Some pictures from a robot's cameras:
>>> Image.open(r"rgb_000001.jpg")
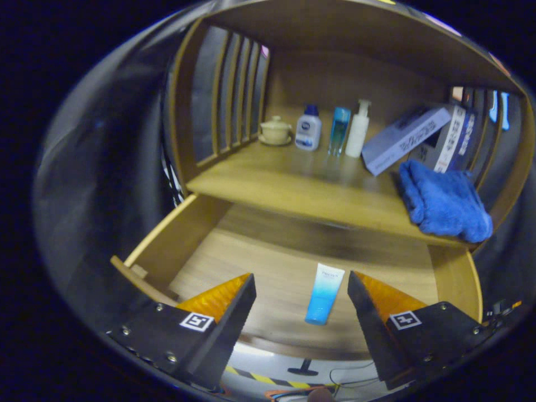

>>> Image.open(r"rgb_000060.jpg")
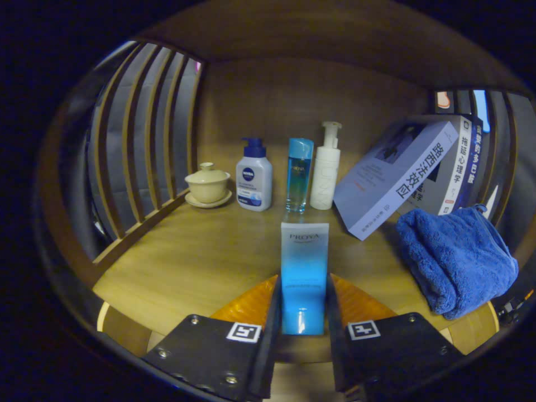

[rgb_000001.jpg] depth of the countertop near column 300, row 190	28.8 cm
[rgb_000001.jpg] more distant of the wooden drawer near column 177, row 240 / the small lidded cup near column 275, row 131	the small lidded cup
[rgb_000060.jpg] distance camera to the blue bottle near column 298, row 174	29.3 cm
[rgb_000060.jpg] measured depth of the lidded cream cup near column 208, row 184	29.5 cm
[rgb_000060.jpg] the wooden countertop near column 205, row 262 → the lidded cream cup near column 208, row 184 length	15.8 cm
